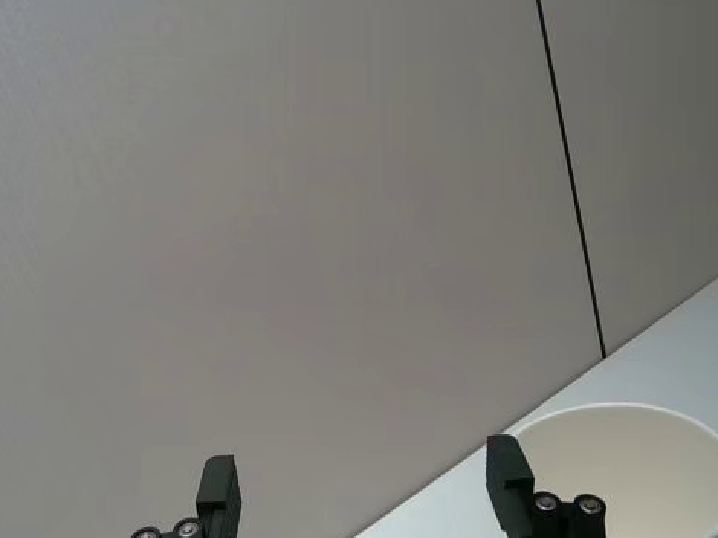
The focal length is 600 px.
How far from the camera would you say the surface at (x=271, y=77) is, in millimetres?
It's about 329 mm away.
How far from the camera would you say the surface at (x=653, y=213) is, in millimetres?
It's about 516 mm away.
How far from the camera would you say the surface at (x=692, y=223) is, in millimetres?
It's about 549 mm away.
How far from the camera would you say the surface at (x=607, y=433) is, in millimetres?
It's about 257 mm away.
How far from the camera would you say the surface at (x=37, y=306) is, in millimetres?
It's about 283 mm away.
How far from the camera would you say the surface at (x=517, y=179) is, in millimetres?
It's about 432 mm away.
